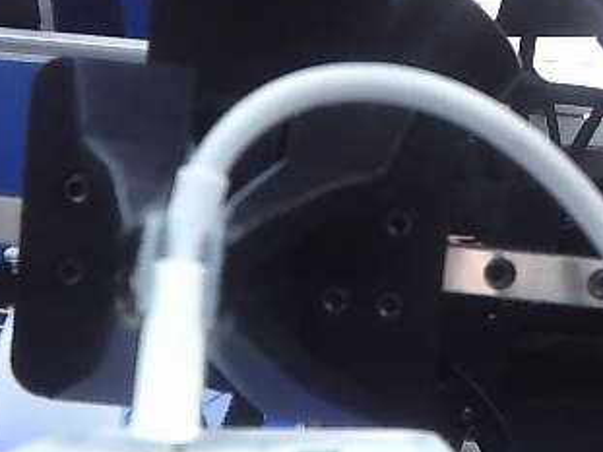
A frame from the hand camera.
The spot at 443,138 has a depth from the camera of 6.2 inches.
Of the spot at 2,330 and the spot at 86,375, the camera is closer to the spot at 86,375.
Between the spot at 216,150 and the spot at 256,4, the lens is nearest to the spot at 216,150.
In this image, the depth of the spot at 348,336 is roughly 6.4 inches.
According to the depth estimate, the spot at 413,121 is 6.3 inches from the camera.
